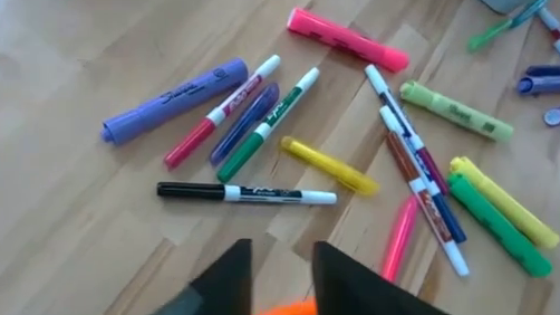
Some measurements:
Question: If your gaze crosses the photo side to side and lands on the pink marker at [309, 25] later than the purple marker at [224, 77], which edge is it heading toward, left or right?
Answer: Right.

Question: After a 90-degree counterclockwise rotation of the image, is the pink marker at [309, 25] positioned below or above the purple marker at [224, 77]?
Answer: Above.

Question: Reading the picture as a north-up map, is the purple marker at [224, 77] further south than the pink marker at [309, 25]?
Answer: Yes.

